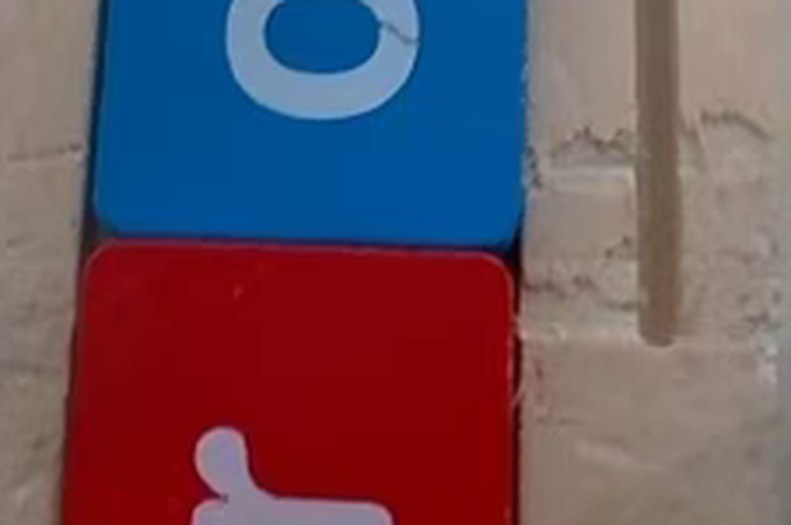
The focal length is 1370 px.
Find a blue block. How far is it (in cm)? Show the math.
Location: (316, 47)
Edges: (108, 43), (524, 51)
Size in pixels = √((524 - 108)² + (51 - 43)²) = 416 px
Real size ≈ 3.1 cm
Distance from the camera = focal length × real size / size in pixels = 1370 × 3.1 / 416 = 10.2 cm
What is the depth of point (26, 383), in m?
0.10
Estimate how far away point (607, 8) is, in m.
0.11
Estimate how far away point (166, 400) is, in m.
0.10
